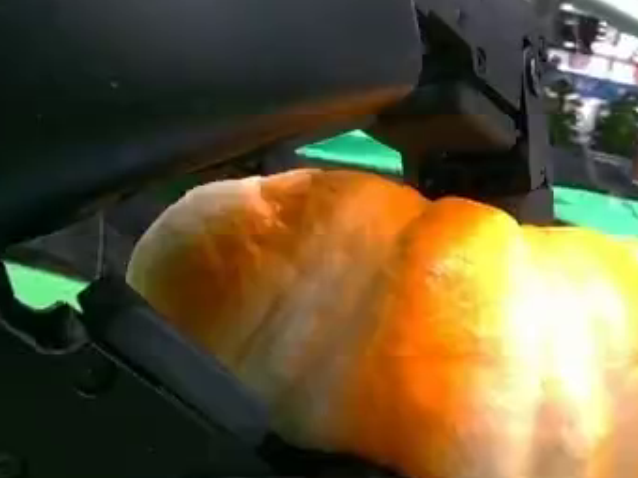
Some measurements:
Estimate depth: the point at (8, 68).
Estimated at 2.4 inches.
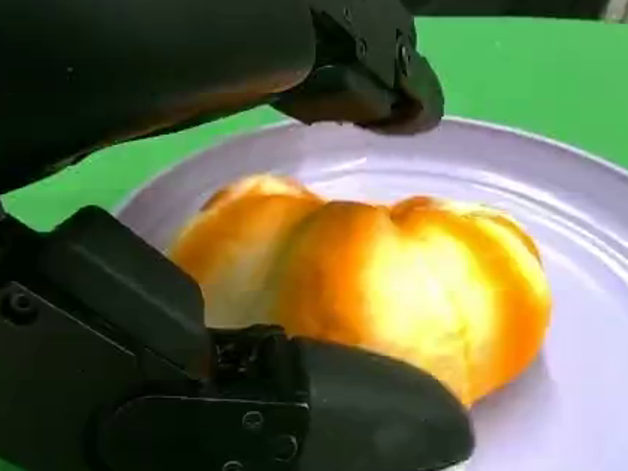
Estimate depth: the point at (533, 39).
Estimated at 16.3 inches.
